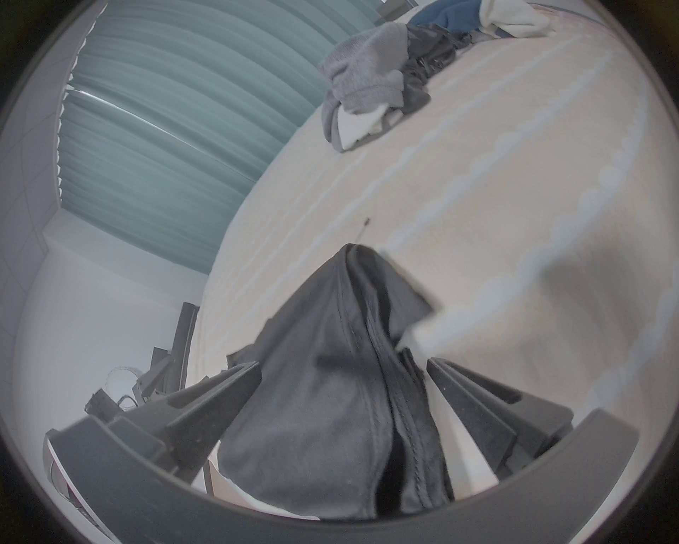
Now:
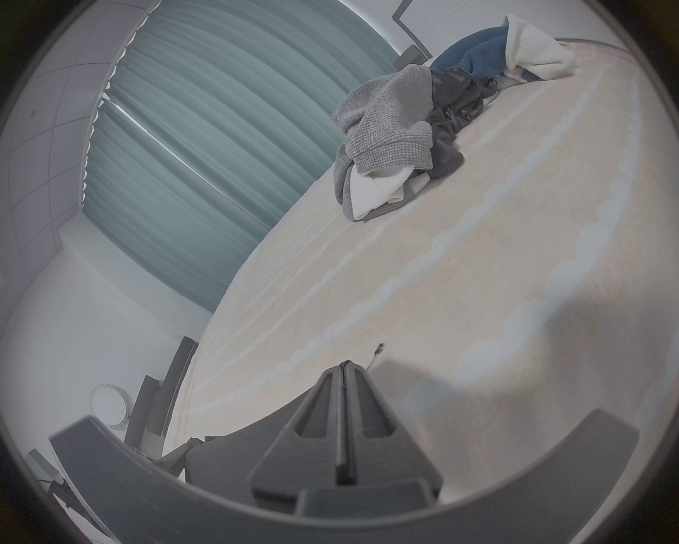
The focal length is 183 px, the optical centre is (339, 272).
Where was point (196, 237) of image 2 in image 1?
[182, 201]
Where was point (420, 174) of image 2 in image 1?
[394, 110]
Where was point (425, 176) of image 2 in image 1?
[399, 112]
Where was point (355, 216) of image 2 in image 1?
[344, 146]
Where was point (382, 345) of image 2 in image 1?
[368, 219]
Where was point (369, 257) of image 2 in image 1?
[356, 173]
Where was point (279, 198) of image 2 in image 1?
[264, 151]
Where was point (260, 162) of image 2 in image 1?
[241, 115]
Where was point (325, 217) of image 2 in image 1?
[316, 155]
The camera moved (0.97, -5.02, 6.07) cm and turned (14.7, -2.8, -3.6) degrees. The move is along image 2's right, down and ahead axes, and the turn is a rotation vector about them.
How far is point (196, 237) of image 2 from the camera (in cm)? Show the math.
In image 1: (182, 201)
Lens distortion: too large to triangulate
Estimated depth ≈ 151.0 cm
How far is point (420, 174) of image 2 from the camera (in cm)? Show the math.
In image 1: (394, 110)
Lens distortion: too large to triangulate
Estimated depth ≈ 17.1 cm
